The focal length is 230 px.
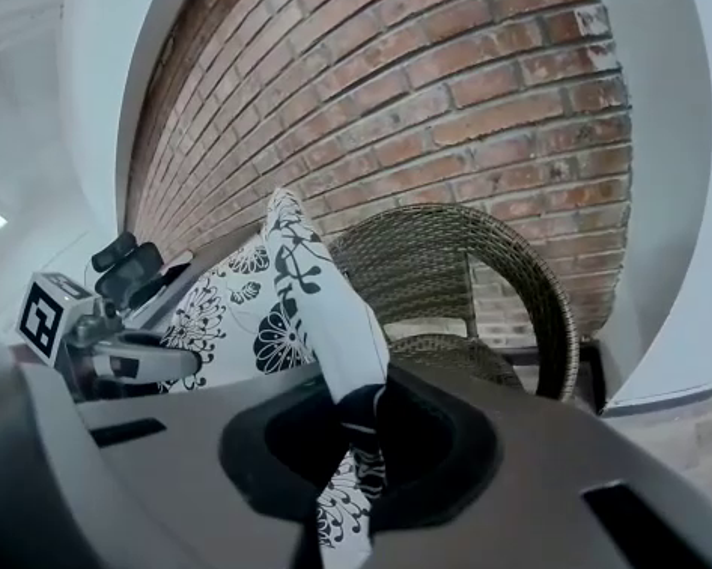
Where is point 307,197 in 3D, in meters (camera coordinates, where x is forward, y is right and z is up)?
(0.590, -0.136, 0.237)

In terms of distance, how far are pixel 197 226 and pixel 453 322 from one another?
125.6cm

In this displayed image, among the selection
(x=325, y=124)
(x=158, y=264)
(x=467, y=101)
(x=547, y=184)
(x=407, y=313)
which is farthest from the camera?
(x=158, y=264)

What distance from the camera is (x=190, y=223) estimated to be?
3.504ft

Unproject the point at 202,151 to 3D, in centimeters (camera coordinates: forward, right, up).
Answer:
(64.2, -56.2, 45.5)

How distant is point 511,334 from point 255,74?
1025 millimetres

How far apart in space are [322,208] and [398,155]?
0.265 meters

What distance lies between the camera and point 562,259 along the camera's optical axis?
1.297ft

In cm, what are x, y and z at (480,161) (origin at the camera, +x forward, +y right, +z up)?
(34.3, 23.2, 22.3)

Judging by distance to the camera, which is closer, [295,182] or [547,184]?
[547,184]

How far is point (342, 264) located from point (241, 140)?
0.473 m

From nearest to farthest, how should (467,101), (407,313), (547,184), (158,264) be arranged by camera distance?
(467,101), (547,184), (407,313), (158,264)

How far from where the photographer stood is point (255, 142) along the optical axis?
0.526 meters

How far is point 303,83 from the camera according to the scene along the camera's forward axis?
1.193 ft

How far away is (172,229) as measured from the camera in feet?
4.223

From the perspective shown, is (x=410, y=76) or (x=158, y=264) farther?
(x=158, y=264)

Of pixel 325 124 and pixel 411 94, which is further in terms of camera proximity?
pixel 325 124

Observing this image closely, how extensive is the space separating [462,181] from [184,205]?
1262mm

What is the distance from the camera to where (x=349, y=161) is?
0.460 metres

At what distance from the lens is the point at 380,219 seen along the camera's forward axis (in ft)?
1.570

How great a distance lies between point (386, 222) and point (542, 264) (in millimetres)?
314

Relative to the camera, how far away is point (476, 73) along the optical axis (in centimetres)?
23.9

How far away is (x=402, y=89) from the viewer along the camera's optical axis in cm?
30.8
